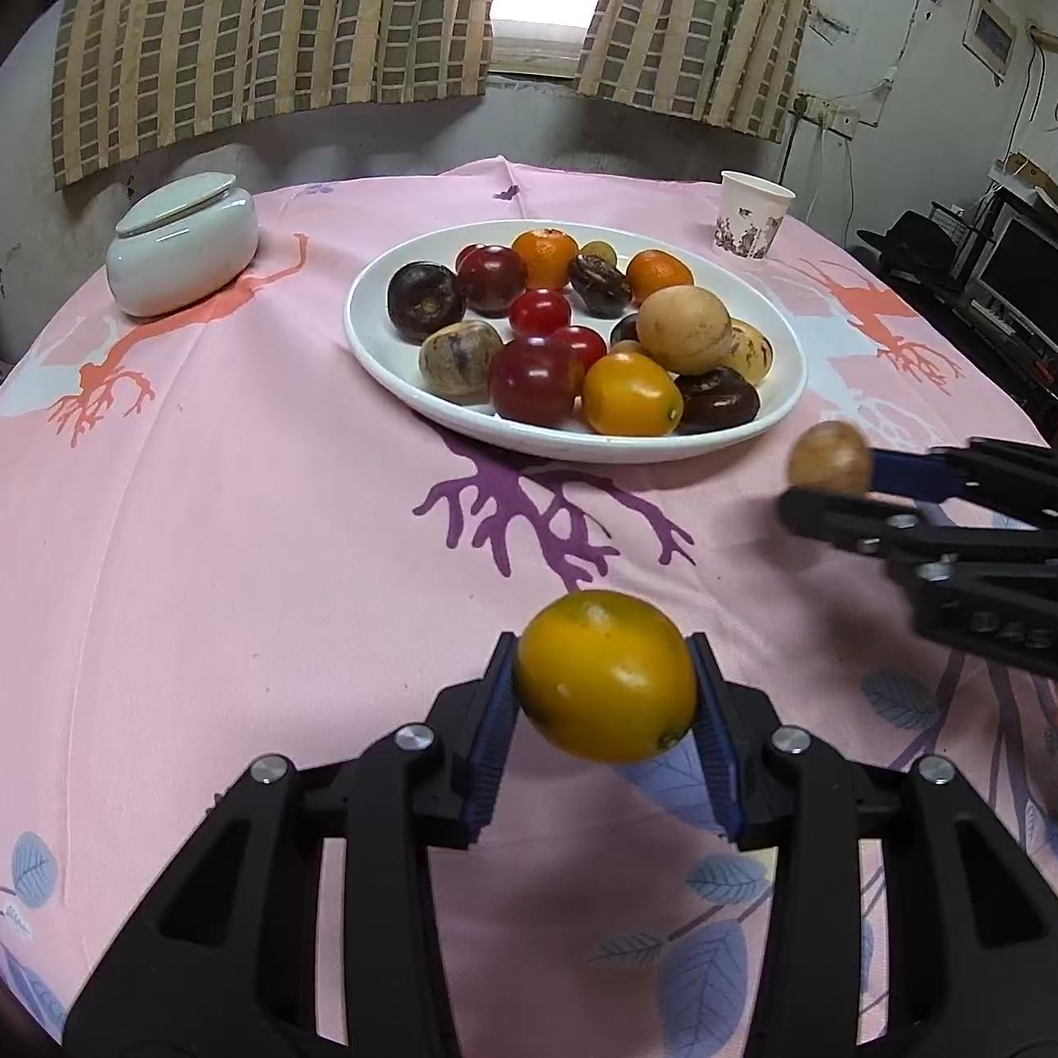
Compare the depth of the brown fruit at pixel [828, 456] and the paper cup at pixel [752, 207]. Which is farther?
the paper cup
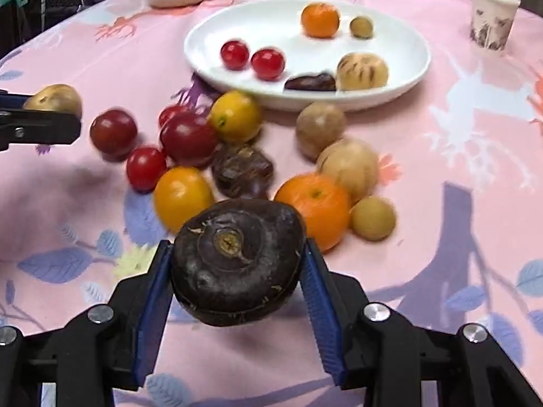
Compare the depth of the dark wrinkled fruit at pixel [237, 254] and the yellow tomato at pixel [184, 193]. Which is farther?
the yellow tomato
